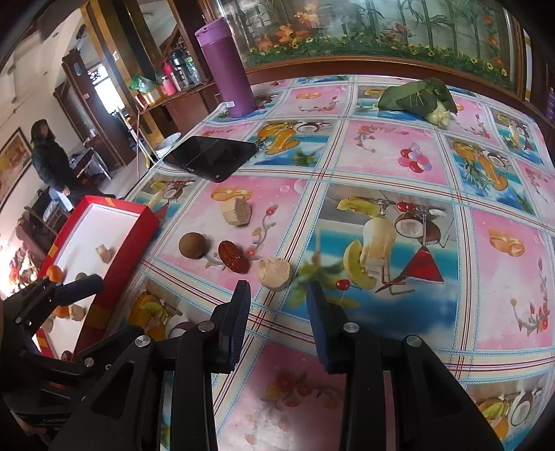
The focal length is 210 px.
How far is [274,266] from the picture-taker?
145 millimetres

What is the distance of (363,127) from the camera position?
0.25m

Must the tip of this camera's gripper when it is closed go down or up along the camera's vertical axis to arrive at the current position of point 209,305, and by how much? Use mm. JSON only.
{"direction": "down", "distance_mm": 21}

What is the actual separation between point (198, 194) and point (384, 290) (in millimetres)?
223

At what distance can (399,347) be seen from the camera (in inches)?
2.58

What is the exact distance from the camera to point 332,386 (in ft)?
0.32

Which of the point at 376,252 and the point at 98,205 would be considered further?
the point at 98,205

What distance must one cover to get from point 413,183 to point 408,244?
7.4cm

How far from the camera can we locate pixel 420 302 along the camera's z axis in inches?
4.43

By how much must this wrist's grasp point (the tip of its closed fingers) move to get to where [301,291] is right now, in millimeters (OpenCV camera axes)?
(17, 5, 14)

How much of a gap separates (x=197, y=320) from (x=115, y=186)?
3.35m

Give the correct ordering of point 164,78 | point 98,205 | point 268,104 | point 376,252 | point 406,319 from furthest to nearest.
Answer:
point 164,78, point 268,104, point 98,205, point 376,252, point 406,319

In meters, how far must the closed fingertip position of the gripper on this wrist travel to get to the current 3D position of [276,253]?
0.04

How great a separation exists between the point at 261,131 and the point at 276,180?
0.14 m

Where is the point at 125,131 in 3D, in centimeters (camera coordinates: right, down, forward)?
(-257.8, -171.0, 267.0)

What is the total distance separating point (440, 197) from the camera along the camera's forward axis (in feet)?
0.50

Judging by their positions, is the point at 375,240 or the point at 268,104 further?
the point at 268,104

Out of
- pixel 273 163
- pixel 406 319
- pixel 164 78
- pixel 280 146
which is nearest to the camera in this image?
pixel 406 319

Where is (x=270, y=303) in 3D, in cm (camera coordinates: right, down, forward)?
(-0.4, 5.0, 14.3)

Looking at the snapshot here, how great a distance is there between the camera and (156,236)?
0.22 metres

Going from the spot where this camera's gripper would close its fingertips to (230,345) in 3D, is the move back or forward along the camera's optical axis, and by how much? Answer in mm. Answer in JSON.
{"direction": "back", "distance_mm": 58}

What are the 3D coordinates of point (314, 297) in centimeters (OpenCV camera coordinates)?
(1.9, 3.3, 10.3)

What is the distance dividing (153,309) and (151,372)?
131mm

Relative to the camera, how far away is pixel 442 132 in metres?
0.21

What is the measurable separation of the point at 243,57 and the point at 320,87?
1.10 m

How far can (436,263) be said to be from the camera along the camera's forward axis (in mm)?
123

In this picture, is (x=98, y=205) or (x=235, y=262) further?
(x=98, y=205)
